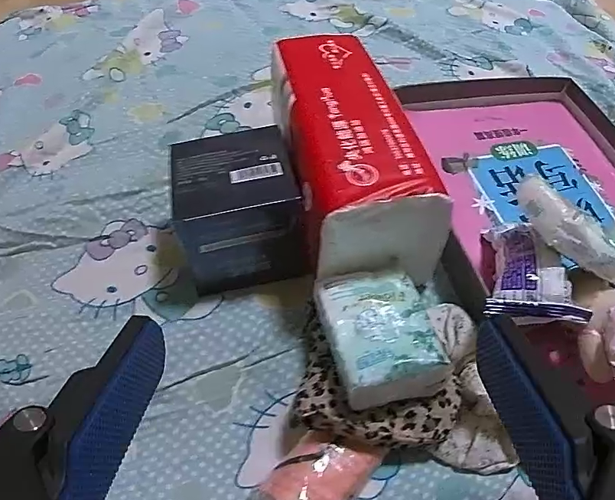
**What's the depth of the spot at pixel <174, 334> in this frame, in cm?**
about 27.3 cm

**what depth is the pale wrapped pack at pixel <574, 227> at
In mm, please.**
about 225 mm

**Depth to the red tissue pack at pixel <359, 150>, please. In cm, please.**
about 25.2 cm

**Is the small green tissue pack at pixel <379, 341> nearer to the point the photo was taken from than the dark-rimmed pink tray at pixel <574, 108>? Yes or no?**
yes

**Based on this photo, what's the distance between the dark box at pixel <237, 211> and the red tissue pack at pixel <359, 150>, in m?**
about 0.075 m

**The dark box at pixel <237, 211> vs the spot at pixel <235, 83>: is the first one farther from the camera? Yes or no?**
no

